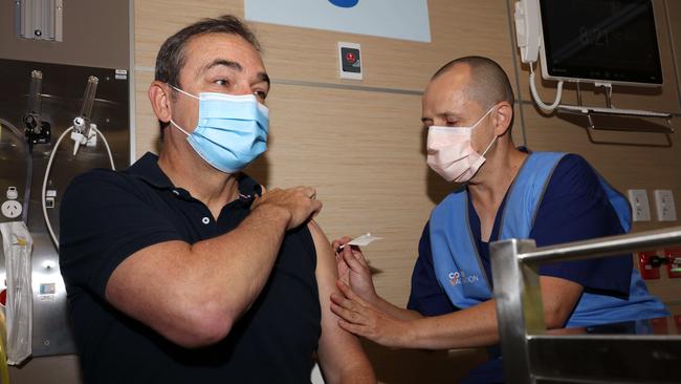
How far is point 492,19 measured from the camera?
7.96 ft

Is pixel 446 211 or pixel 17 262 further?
pixel 446 211

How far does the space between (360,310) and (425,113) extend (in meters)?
0.70

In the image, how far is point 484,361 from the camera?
2100 mm

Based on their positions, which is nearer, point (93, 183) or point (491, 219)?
point (93, 183)

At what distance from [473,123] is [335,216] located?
21.9 inches

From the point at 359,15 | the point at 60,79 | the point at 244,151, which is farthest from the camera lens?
the point at 359,15

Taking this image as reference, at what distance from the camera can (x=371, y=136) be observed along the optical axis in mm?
2105

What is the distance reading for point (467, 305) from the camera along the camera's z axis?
5.70ft

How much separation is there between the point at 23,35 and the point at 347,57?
3.39 feet

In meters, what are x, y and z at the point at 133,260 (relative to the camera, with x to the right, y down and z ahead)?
(-0.36, 0.12, 1.02)

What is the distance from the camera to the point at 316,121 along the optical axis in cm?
202

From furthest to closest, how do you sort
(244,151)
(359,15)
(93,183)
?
(359,15), (244,151), (93,183)

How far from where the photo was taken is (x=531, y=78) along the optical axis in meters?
2.38

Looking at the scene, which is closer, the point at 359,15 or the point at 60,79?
the point at 60,79

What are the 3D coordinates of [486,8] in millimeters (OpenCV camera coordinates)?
(611, -764, 2418)

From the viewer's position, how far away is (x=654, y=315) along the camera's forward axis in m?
1.62

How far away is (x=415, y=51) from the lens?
88.4 inches

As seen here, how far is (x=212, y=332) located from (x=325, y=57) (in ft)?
4.28

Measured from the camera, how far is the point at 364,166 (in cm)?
207

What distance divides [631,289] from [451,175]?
23.7 inches

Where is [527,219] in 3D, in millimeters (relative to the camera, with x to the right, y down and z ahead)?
(516, 77, 1596)

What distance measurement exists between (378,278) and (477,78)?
753 millimetres
